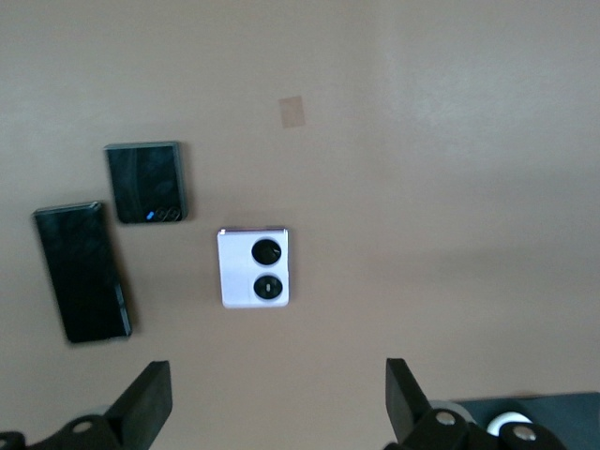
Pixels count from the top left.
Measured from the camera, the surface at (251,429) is 450 millimeters away.
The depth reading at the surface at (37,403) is 432 millimeters.
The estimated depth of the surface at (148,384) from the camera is 129 millimeters.
